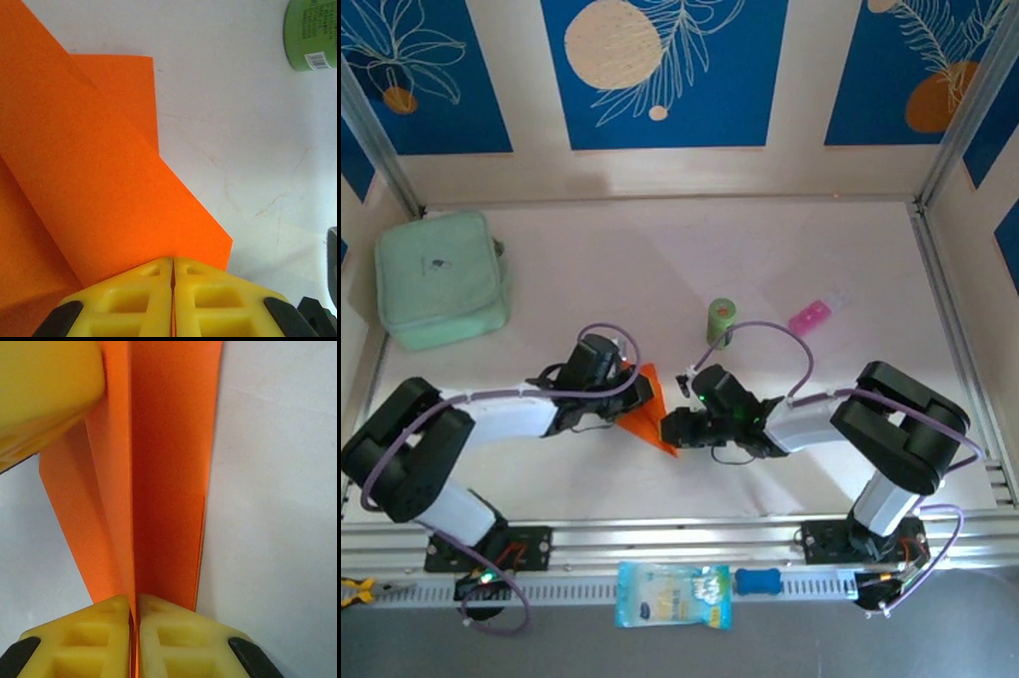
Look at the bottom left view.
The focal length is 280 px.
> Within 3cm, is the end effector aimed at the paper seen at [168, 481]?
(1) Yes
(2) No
(2) No
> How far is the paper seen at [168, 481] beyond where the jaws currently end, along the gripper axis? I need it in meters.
0.013m
